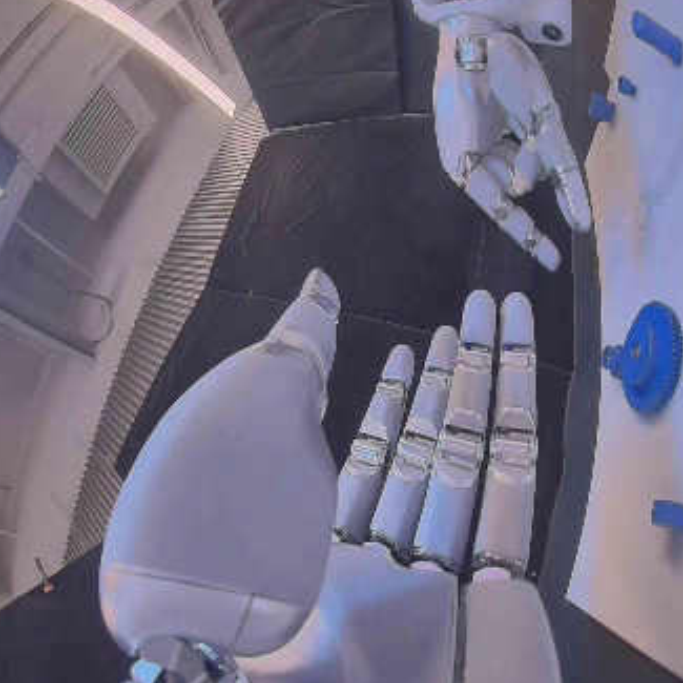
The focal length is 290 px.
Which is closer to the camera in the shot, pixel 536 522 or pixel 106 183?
pixel 536 522

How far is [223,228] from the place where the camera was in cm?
120.3

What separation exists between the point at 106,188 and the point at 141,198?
27.9 centimetres

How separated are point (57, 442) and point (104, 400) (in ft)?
1.491

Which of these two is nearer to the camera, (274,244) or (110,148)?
(274,244)

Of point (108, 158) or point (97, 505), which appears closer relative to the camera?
point (97, 505)

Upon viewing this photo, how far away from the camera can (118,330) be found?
1.233m

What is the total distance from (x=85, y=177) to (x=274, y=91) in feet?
4.424

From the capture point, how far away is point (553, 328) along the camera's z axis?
656mm

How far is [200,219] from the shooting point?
4.281 ft

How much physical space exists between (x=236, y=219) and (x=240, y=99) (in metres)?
1.084

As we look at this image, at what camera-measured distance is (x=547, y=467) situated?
57.0 cm

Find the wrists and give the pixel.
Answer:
[471,47]

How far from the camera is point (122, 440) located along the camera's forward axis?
972 millimetres

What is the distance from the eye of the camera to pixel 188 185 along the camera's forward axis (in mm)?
1475

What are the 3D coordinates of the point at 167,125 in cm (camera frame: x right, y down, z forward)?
(-132.7, -143.3, 177.2)

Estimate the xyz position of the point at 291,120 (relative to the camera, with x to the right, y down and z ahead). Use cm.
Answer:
(-22.2, -87.1, 123.8)

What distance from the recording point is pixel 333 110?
3.806 ft
